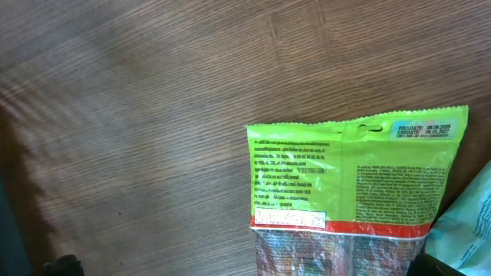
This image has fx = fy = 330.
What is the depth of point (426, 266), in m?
0.085
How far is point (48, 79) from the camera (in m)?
0.268
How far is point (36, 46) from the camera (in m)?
0.266
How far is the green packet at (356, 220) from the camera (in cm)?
22.4
